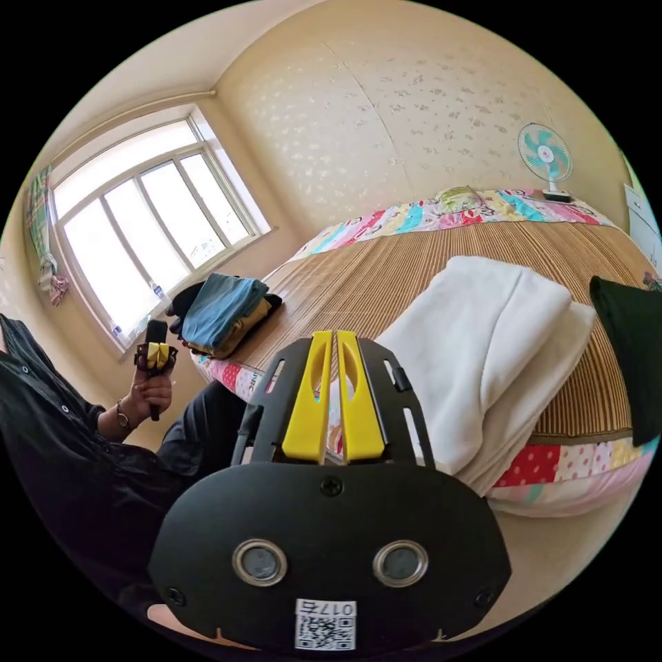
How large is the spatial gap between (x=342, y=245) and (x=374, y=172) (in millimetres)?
862

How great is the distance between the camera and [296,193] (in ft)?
5.35

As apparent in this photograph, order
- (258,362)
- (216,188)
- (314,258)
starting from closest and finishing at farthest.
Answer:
(258,362)
(314,258)
(216,188)

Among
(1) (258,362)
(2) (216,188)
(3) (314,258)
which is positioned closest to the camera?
(1) (258,362)

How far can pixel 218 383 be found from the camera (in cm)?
58.4

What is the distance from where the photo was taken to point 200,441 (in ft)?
1.30

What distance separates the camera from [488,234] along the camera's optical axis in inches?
18.89

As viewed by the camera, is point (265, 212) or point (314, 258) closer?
point (314, 258)

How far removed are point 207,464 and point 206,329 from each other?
403 mm

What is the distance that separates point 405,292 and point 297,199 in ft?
6.14

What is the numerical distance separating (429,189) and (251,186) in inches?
65.40

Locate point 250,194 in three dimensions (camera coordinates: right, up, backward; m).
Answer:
(-0.801, 1.444, -1.531)

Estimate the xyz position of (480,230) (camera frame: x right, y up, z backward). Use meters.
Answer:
(0.553, 0.398, -0.517)

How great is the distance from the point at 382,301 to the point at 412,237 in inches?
18.40

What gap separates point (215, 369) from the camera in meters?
0.62

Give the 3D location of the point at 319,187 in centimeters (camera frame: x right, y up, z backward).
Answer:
(-10.2, 142.6, -149.7)

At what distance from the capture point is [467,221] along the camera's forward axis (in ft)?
2.09

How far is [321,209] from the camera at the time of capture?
5.483ft

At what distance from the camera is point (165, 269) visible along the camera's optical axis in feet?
4.06

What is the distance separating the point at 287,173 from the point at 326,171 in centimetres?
43.7

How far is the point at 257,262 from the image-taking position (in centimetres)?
171.7

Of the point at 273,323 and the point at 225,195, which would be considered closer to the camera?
the point at 273,323

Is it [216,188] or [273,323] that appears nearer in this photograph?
[273,323]
